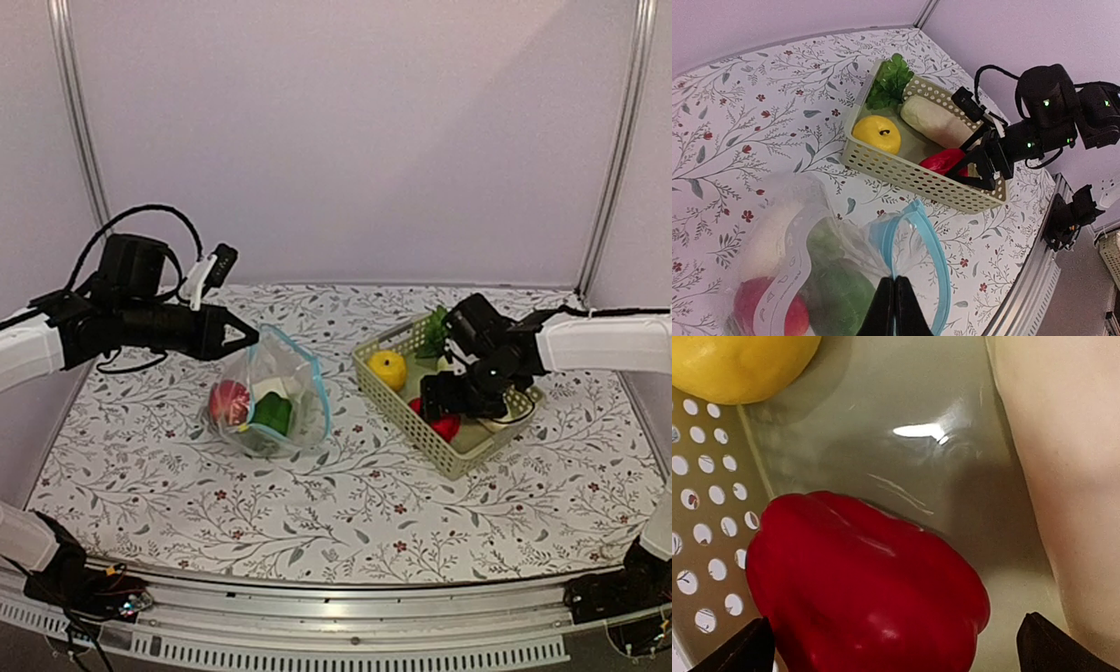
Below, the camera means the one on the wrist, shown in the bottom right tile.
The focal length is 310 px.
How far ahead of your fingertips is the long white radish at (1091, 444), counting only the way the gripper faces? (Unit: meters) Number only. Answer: 0.008
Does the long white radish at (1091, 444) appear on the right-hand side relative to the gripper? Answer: Yep
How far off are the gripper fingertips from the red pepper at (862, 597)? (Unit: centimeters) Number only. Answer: 2.8
